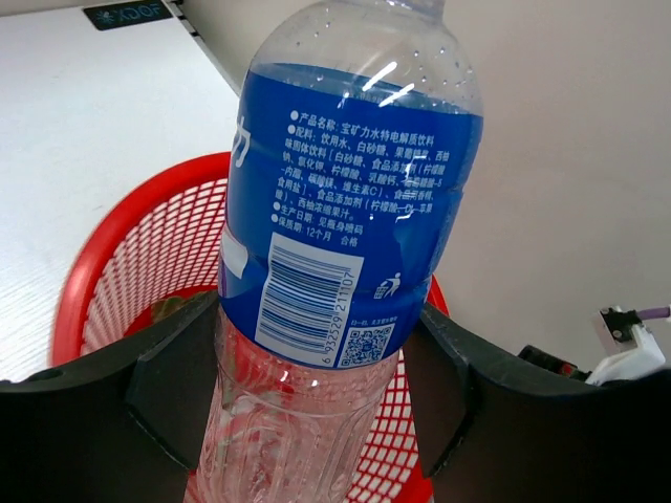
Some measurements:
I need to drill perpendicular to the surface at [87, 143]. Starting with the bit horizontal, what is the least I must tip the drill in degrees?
90
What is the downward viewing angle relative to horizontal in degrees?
51
